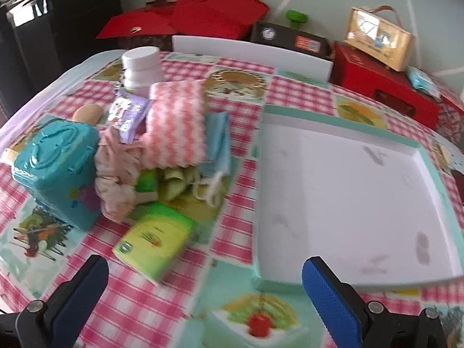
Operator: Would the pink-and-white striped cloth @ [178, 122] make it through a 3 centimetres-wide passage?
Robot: Nope
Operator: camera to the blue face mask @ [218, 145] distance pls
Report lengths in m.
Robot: 0.248
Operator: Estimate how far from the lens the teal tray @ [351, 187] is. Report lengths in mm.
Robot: 239
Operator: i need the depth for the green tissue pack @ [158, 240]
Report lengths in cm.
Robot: 18.7
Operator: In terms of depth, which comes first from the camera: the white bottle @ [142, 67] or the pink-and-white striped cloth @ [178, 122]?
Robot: pink-and-white striped cloth
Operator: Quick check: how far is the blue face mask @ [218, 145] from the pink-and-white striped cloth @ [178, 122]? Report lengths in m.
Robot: 0.051
